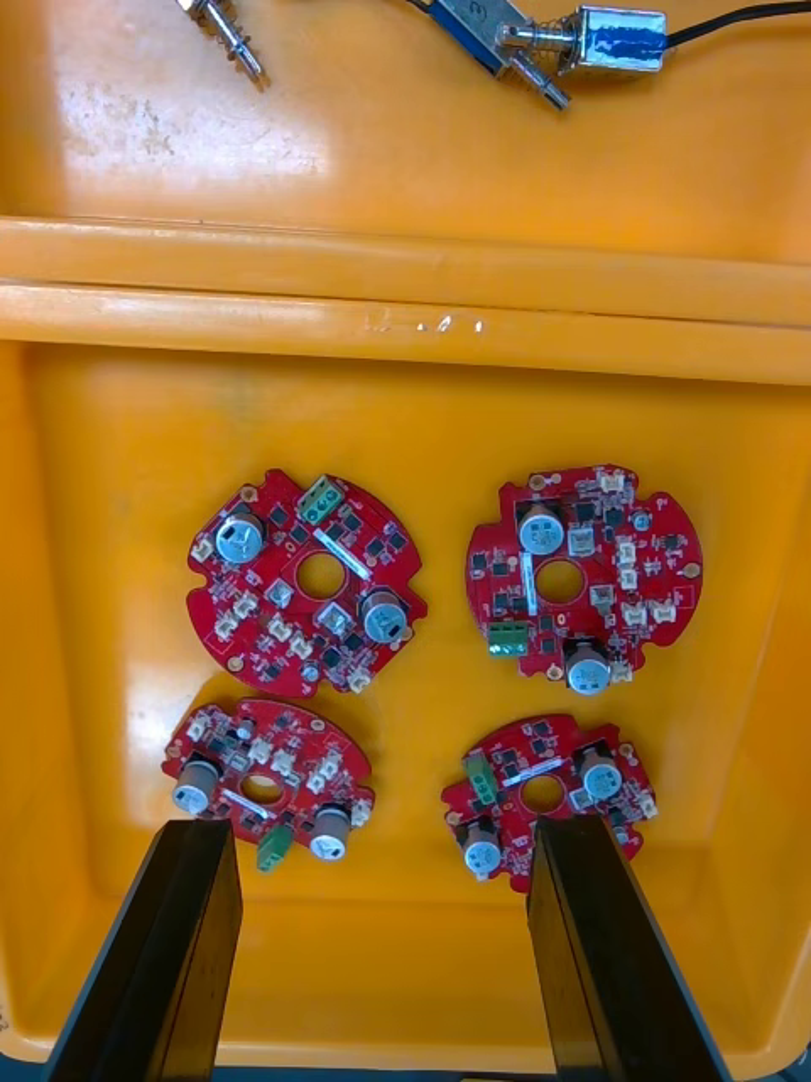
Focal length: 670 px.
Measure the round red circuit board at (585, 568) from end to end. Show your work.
Real size ≈ 9.2 cm
Endpoints: (525, 674), (636, 482)
Size in pixels = √((636 - 525)² + (674 - 482)²) = 222 px
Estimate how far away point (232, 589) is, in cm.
25.9
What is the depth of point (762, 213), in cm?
22.7
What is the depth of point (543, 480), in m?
0.25
